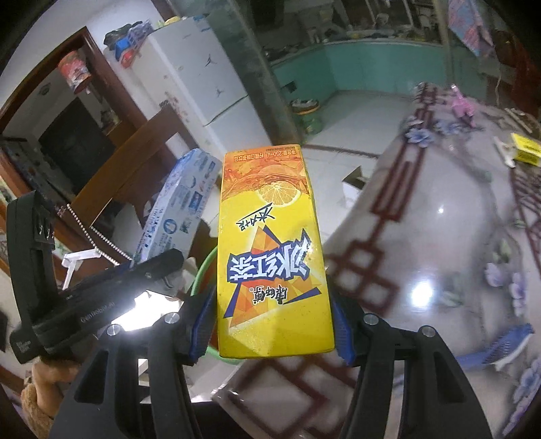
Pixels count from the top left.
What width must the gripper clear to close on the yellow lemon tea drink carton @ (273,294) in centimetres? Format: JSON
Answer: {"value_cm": 5.3}
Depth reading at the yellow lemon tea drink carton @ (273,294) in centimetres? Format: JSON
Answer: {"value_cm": 9.2}
